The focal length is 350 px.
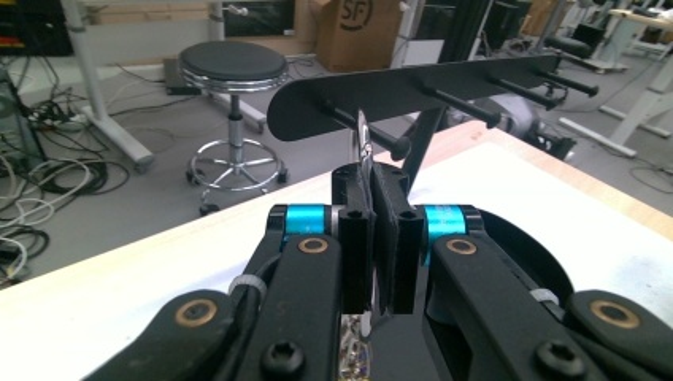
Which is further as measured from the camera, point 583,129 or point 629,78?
point 629,78

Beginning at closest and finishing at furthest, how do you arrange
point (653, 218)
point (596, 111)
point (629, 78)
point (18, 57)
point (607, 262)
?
point (607, 262) → point (653, 218) → point (18, 57) → point (596, 111) → point (629, 78)

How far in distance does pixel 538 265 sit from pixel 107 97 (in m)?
1.957

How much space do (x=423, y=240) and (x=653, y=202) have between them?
91.92 inches

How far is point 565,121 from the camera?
2.372 m

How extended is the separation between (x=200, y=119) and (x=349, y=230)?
174.1 centimetres

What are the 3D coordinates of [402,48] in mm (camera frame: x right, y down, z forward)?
(386, -837, 2023)

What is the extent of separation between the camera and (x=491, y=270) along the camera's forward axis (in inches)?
2.55

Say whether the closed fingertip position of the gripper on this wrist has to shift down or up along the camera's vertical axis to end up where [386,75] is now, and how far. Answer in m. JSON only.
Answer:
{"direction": "up", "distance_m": 0.058}

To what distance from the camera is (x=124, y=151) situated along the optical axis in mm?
1319

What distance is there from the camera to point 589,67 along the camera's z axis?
3621mm

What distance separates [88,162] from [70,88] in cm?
58.2

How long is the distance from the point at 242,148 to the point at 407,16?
135.3 cm

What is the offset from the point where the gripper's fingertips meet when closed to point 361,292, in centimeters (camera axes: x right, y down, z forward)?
(-0.3, 1.9, -2.6)

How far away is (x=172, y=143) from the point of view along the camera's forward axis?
147.4 cm

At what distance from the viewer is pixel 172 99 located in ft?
5.826

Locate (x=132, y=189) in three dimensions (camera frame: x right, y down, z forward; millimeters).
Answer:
(-726, -3, 1218)

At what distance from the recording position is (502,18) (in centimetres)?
330.9

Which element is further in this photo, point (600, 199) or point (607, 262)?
point (600, 199)

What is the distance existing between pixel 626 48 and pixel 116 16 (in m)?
5.098

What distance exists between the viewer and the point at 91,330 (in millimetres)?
233

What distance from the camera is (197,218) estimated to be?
116.2 cm

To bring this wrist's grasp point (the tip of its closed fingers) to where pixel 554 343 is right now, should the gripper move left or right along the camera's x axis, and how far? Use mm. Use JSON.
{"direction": "right", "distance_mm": 21}

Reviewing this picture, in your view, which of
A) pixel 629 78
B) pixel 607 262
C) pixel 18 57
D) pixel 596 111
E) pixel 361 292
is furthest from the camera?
pixel 629 78

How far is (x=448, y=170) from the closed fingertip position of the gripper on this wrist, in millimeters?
385

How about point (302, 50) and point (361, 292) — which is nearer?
point (361, 292)

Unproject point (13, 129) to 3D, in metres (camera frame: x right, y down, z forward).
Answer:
(-1.044, -0.198, 1.106)
